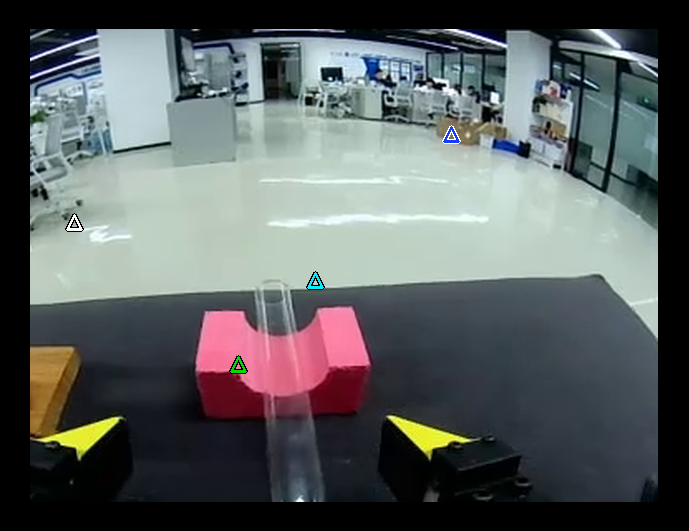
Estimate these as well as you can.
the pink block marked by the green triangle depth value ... 0.15 m.
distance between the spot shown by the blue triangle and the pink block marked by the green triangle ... 5.97 m.
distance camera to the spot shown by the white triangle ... 2.19 m.
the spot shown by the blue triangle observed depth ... 5.36 m.
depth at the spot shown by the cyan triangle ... 1.79 m.
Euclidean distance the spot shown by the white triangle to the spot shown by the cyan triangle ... 2.08 m.
